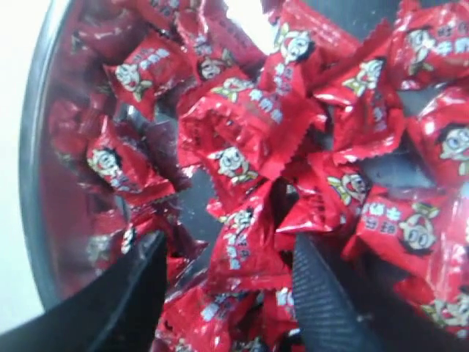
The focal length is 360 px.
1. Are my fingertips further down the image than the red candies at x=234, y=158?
yes
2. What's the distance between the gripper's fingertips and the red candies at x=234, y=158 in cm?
3
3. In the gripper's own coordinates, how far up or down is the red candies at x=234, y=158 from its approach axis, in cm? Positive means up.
3
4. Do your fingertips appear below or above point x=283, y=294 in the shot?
above
